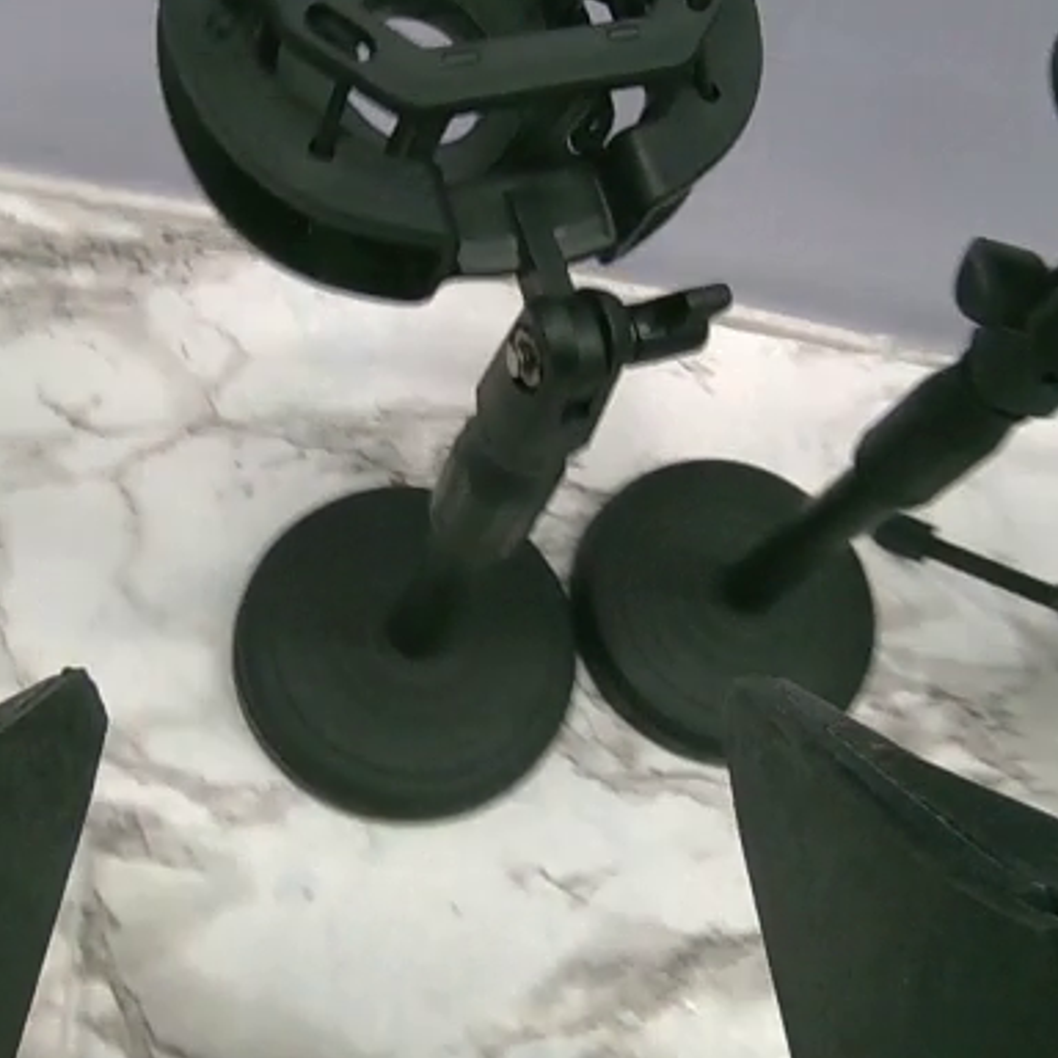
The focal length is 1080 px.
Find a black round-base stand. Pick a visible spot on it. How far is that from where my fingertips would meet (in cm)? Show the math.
Where the fingertips would meet: pixel (418, 708), depth ~ 14.9 cm
Black round-base stand: pixel (392, 731), depth ~ 32.4 cm
Forward = object depth - fingertip depth = 32.4 - 14.9 = 17.5 cm
Right of the fingertips ~ -1.5 cm
Down from the fingertips ~ 2.9 cm
Total distance = sqrt(forward**2 + right**2 + down**2) = sqrt(17.5**2 + (-1.5)**2 + 2.9**2) = 17.8 cm
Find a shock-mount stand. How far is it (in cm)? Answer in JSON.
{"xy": [392, 166], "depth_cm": 16.9}
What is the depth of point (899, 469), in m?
0.267
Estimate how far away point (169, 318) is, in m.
0.377
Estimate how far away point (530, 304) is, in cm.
18.2
